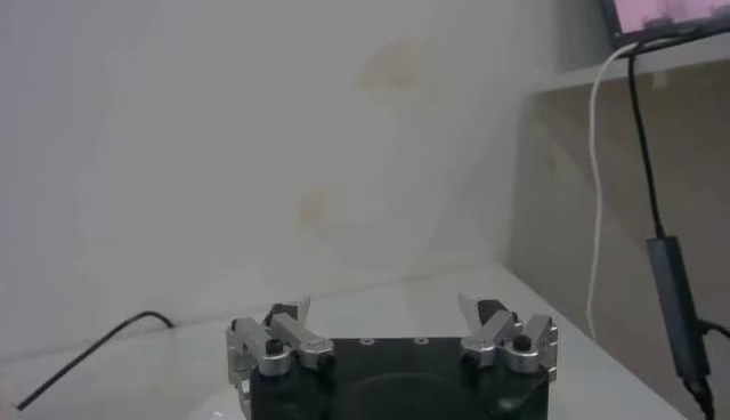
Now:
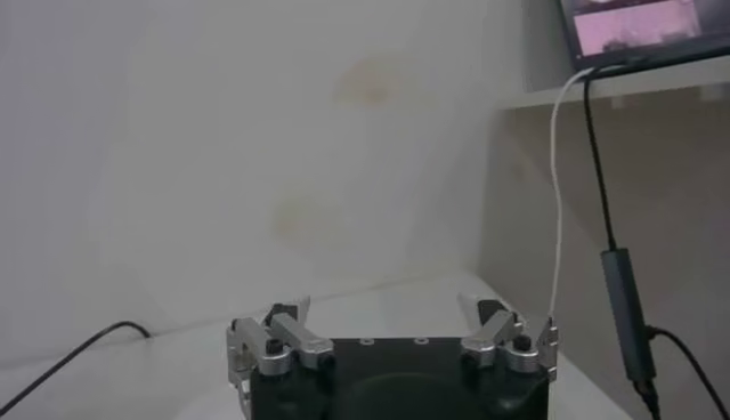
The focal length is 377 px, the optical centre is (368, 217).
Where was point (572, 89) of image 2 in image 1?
[613, 66]
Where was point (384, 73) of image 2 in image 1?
[409, 58]
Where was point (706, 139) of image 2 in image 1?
out of view
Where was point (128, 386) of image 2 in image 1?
[151, 375]
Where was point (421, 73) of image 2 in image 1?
[447, 58]
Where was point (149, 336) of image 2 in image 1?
[172, 326]
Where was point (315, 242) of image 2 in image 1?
[337, 233]
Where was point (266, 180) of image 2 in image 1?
[288, 170]
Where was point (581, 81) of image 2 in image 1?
[624, 57]
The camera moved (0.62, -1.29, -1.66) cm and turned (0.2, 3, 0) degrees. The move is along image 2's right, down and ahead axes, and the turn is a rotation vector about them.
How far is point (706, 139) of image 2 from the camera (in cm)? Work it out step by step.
Match in image 1: out of view, so can't triangulate
Estimated depth ≈ 62.3 cm
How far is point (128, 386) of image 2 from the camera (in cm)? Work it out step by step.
Match in image 1: (151, 375)
Lens distortion: small
Without the rotation = (151, 375) rotated by (-0.2, -3, 0) degrees = (124, 382)
Parallax in x = 124 − 128 = -4 px, too small to triangulate
Estimated depth ≈ 47.0 cm
